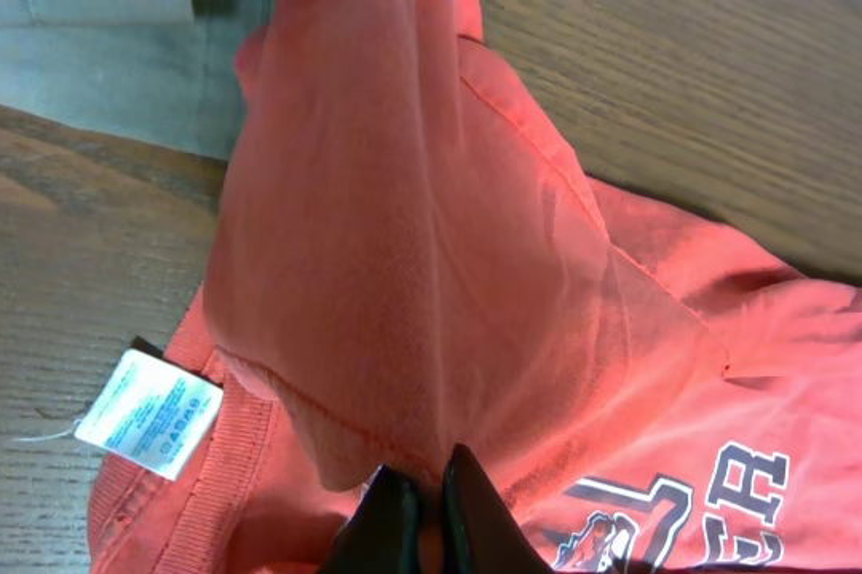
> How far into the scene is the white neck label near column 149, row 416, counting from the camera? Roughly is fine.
About 18 cm from the camera.
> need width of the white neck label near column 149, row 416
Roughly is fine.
It measures about 4 cm.
